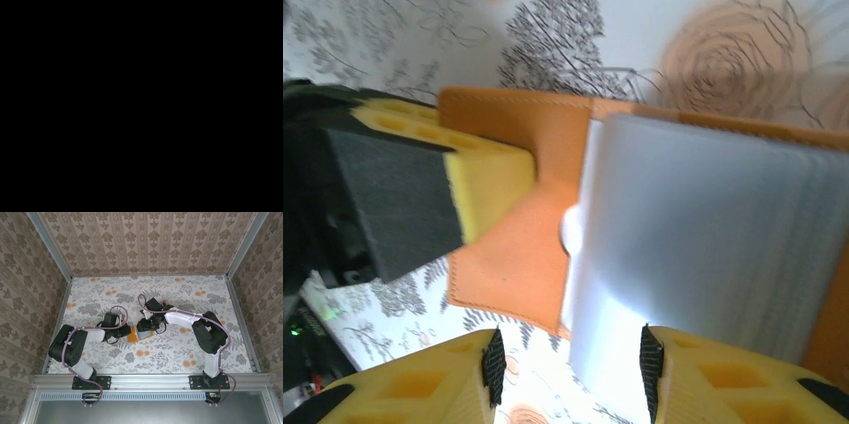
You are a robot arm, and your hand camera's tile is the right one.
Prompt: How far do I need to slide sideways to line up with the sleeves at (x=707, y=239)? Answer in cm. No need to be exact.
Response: About 4 centimetres to the right.

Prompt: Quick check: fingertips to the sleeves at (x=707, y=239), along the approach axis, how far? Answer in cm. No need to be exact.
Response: 1 centimetre along the approach axis.

